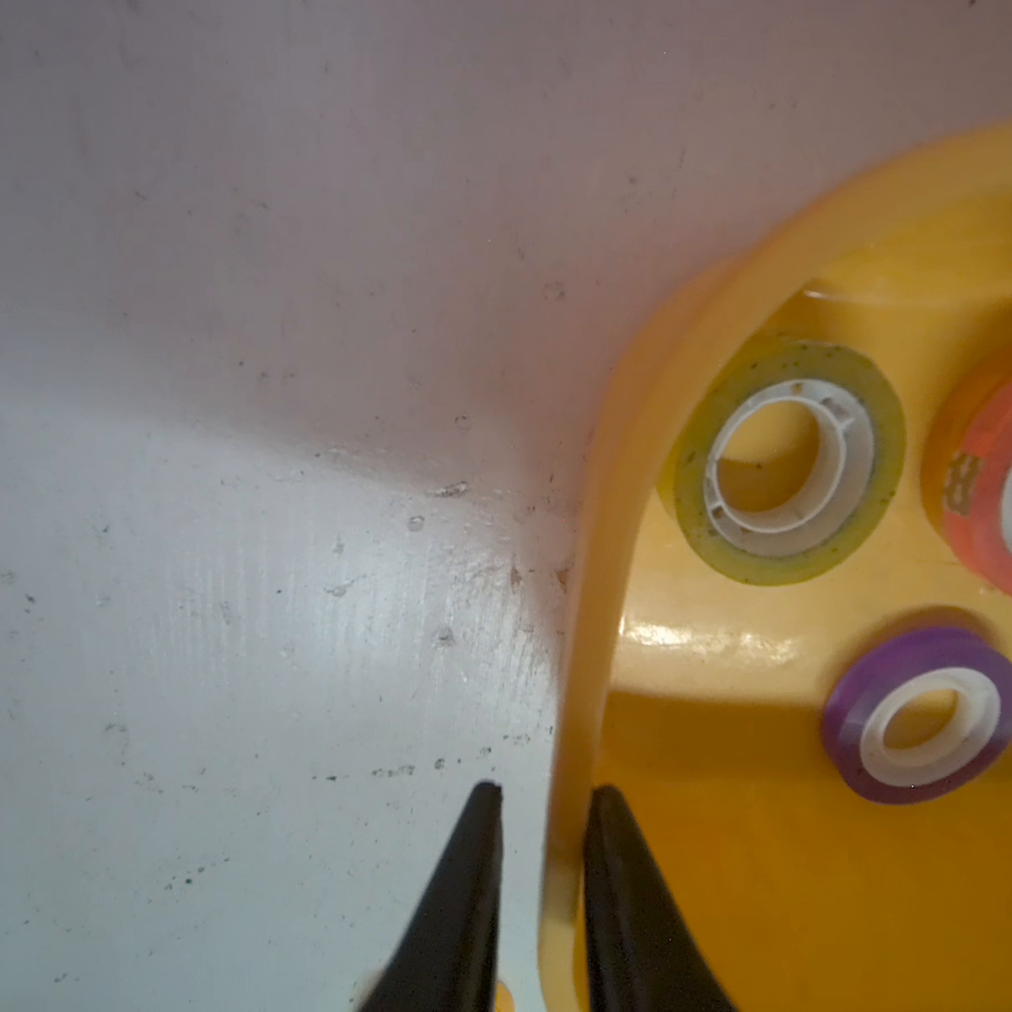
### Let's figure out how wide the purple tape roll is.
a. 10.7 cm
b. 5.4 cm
b

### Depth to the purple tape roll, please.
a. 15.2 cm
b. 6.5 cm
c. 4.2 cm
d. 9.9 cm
a

